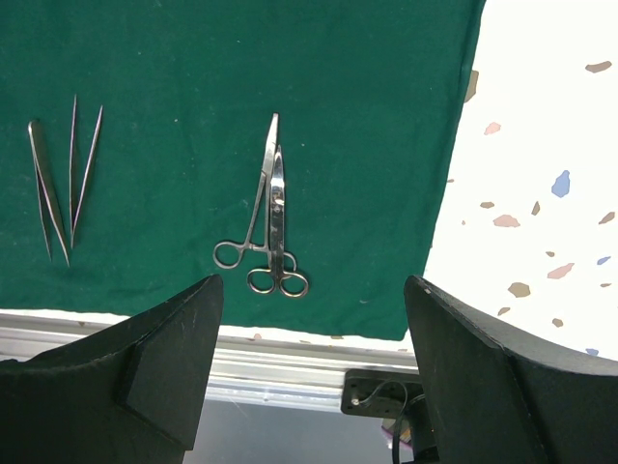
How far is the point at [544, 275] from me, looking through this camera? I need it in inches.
About 12.4 inches
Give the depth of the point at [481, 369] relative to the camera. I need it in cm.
About 8.1 centimeters
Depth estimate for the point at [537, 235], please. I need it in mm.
About 294 millimeters
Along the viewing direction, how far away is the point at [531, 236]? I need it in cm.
About 29.4 centimeters
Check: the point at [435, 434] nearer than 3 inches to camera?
No
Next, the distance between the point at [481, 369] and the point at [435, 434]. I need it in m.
About 0.044 meters
